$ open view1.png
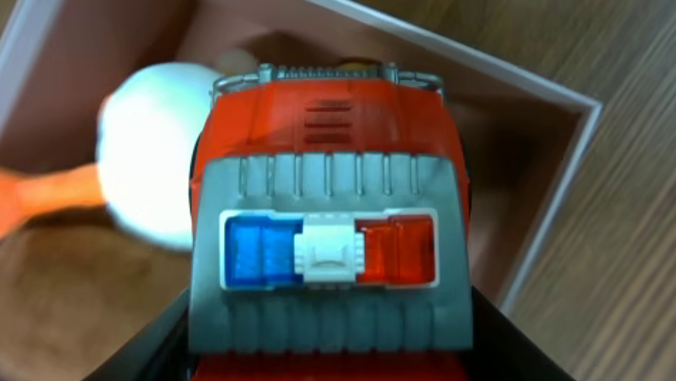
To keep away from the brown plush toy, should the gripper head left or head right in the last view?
right
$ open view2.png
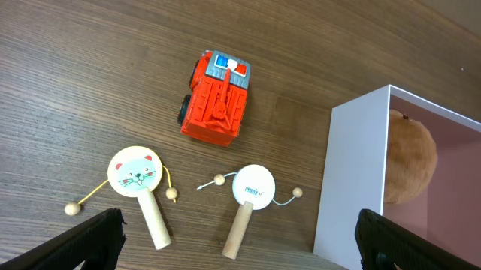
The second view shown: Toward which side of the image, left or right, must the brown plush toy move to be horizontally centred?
left
